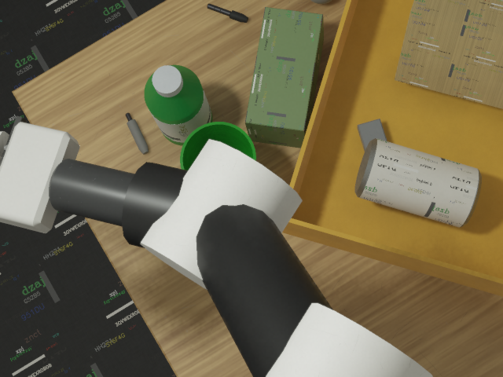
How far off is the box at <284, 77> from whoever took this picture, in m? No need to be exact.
I'd estimate 1.2 m.
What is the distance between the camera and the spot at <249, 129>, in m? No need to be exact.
Maybe 1.2 m.
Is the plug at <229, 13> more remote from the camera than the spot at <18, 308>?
no
